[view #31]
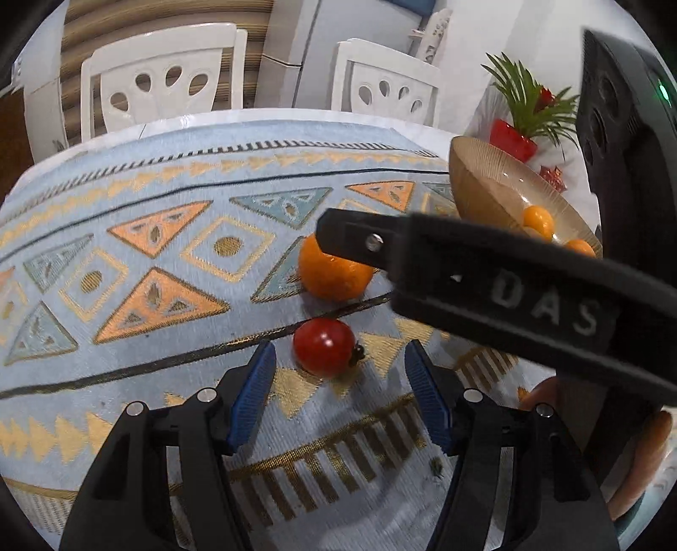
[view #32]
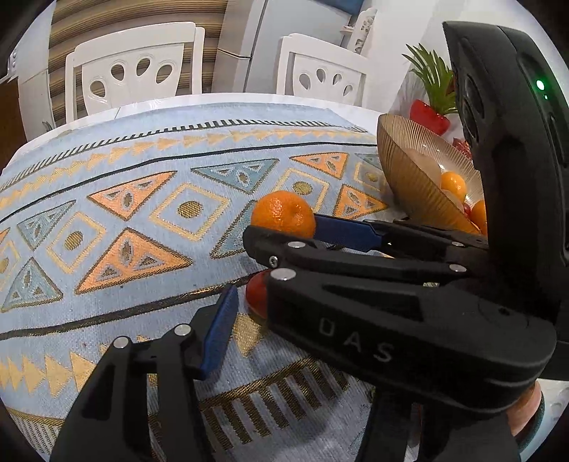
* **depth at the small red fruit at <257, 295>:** 11 cm
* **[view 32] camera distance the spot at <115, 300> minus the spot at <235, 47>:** -65 cm
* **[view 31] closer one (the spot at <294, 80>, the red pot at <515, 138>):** the red pot at <515, 138>
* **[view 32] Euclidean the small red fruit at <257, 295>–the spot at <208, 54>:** 167 cm
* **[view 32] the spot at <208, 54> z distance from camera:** 107 cm
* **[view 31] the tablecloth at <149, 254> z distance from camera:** 13 cm
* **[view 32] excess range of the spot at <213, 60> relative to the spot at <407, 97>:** 51 cm
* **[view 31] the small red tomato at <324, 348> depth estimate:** 11 cm
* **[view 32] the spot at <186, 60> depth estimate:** 41 cm
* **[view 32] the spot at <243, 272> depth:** 13 cm
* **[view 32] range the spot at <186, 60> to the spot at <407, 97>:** 75 cm
